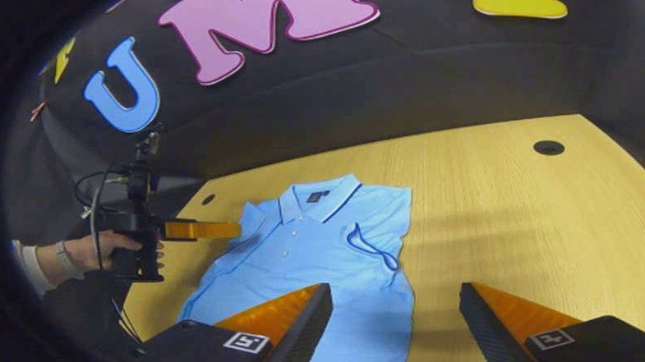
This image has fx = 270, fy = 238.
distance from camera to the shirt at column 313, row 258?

15.8 inches

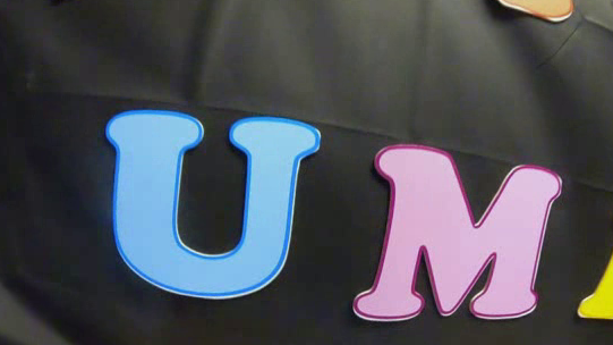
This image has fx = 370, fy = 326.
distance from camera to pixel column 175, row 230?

20.4 inches

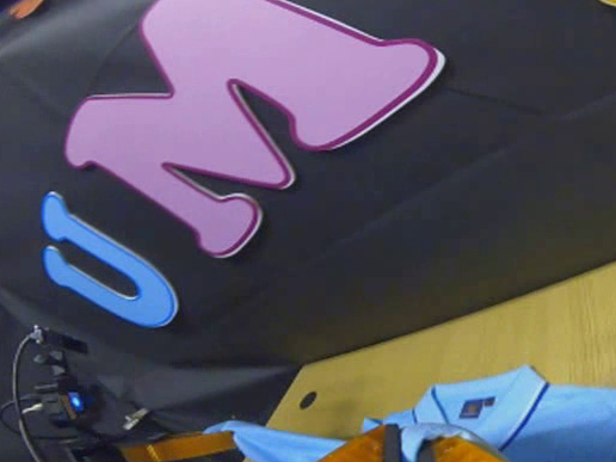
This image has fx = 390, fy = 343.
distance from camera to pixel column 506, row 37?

9.5 inches

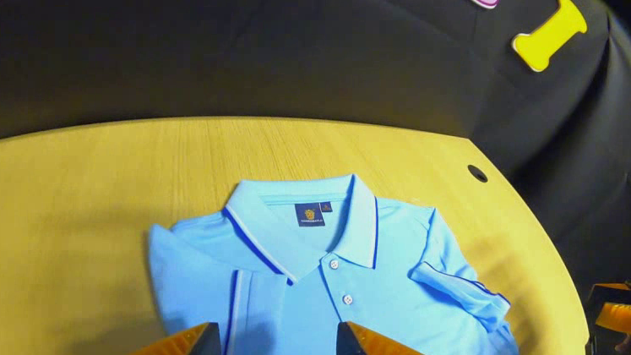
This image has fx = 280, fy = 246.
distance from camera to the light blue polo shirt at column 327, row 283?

8.4 inches

